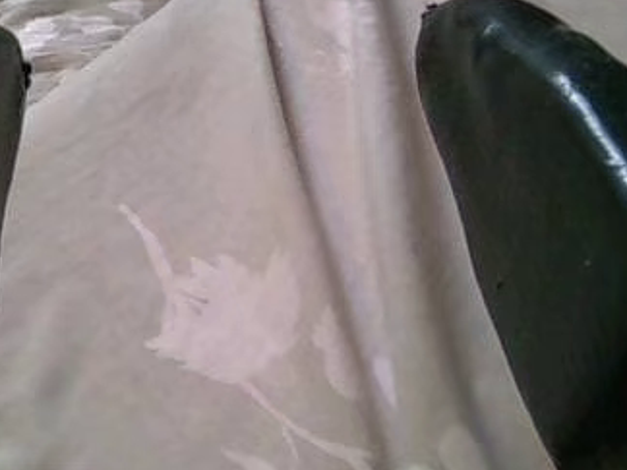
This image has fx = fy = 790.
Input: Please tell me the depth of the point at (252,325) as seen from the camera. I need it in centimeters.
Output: 26.8 centimeters
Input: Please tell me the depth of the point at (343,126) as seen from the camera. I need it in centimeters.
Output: 31.6 centimeters
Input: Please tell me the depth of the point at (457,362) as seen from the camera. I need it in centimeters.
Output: 25.3 centimeters
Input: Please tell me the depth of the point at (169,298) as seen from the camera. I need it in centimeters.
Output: 28.1 centimeters
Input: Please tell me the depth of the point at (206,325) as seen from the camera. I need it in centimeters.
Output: 27.2 centimeters
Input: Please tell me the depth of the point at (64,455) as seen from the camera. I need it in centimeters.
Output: 25.3 centimeters
